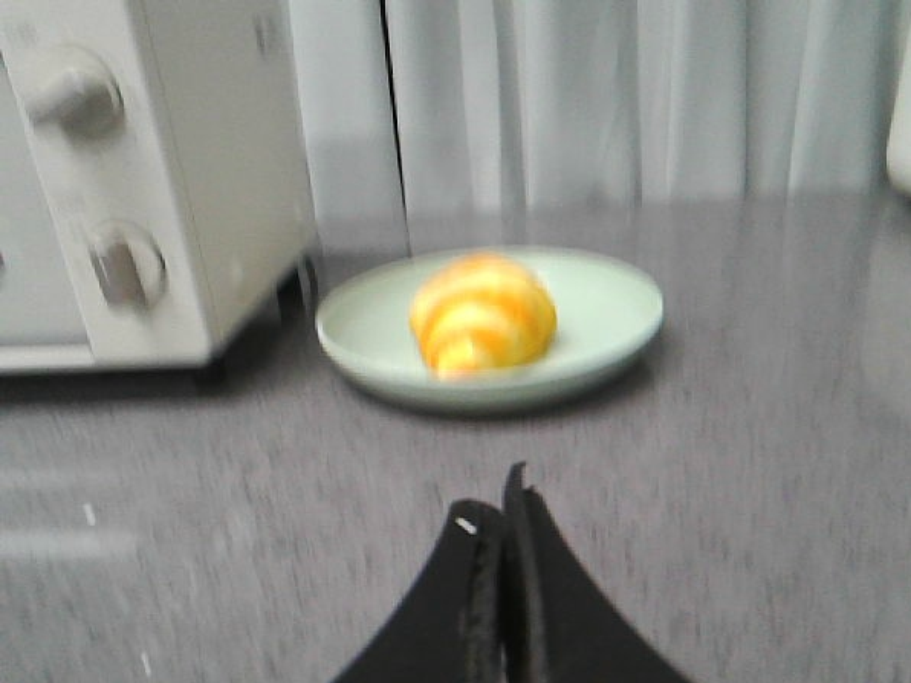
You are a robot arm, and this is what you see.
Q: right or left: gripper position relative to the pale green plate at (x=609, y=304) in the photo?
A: left
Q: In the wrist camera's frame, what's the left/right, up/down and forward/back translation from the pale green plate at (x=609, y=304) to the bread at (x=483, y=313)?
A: left: 78 mm, then down: 9 mm, then back: 78 mm
